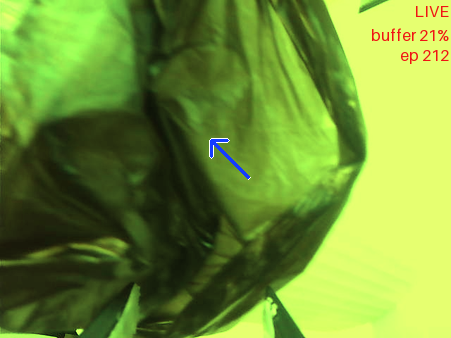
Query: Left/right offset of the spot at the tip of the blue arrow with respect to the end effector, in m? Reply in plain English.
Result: Around 0.003 m right.
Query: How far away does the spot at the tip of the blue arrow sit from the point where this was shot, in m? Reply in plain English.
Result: 0.092 m or so.
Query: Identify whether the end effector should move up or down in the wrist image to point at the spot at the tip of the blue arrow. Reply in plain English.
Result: The answer is up.
